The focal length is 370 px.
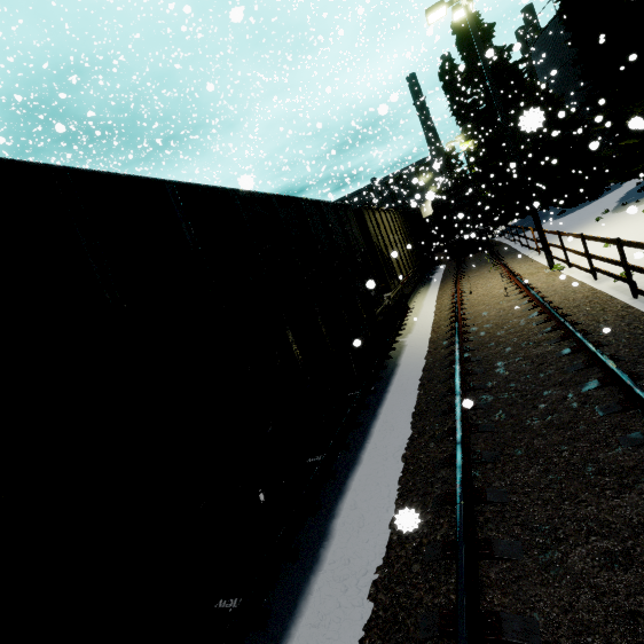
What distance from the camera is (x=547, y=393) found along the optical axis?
561 cm

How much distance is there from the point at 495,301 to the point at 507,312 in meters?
1.60

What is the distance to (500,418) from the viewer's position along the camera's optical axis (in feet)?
17.7

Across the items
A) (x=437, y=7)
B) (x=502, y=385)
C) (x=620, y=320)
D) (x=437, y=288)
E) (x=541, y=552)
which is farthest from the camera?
(x=437, y=288)

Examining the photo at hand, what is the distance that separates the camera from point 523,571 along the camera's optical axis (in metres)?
3.16

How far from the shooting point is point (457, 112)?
109ft

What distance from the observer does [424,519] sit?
4.12m

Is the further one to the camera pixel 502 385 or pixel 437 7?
pixel 437 7

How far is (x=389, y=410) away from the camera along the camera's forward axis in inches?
277

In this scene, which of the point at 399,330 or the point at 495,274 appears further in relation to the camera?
the point at 495,274

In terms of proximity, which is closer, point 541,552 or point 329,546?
point 541,552

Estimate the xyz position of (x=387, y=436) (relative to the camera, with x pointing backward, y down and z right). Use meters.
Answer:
(-6.20, 1.88, 1.10)

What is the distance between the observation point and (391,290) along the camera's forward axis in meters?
11.8

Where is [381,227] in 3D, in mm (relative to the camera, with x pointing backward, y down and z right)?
(-13339, -3465, 2167)

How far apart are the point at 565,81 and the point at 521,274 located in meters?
22.1

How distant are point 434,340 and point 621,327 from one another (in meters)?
4.22

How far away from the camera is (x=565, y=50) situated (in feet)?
82.9

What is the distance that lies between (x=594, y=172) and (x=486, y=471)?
27.2 m

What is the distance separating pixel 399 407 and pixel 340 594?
385 centimetres

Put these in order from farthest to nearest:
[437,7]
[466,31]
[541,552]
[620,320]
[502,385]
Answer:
[466,31] → [437,7] → [620,320] → [502,385] → [541,552]

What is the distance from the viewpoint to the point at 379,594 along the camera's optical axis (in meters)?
3.52

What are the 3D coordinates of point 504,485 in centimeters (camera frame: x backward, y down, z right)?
(-415, 177, 200)

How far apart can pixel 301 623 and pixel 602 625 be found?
2.31 m
